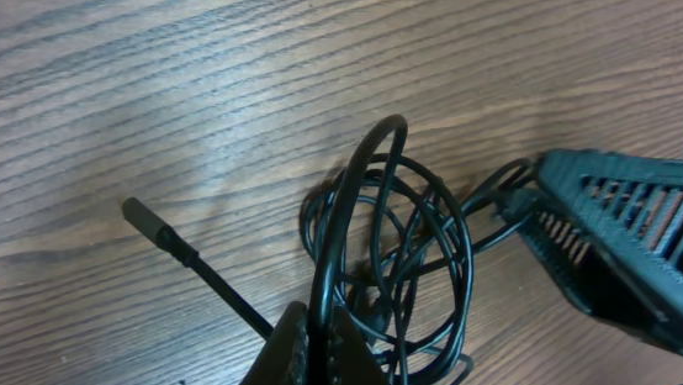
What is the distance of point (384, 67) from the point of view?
0.252 m

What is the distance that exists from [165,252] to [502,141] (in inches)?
9.30

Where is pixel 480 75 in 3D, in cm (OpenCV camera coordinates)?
(9.7, -8.2, 28.2)

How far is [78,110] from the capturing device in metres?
0.188

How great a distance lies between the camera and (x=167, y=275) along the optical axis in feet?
0.690

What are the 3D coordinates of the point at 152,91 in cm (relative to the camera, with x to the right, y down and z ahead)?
(-9.8, -5.2, 20.0)

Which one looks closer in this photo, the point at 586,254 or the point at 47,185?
the point at 47,185

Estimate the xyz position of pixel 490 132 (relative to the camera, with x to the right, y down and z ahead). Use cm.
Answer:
(10.6, -4.3, 28.9)

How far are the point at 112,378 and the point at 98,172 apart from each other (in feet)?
0.352

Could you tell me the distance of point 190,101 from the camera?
208 mm

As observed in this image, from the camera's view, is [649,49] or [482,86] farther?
[649,49]

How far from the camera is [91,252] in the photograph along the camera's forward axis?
19.5cm

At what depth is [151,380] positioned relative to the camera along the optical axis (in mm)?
211

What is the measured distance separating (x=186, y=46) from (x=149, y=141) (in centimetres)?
5.4

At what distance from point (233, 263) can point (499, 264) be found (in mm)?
195

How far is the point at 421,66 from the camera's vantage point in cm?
26.2

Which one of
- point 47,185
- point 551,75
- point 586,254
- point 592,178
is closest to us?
point 592,178

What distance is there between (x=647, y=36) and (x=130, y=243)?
16.91 inches

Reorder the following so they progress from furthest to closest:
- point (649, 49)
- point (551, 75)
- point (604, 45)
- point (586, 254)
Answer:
1. point (649, 49)
2. point (604, 45)
3. point (551, 75)
4. point (586, 254)

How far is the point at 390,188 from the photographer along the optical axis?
0.830 ft

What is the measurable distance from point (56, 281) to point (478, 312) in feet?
0.876

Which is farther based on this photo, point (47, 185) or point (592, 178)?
point (47, 185)

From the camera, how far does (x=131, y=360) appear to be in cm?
20.7
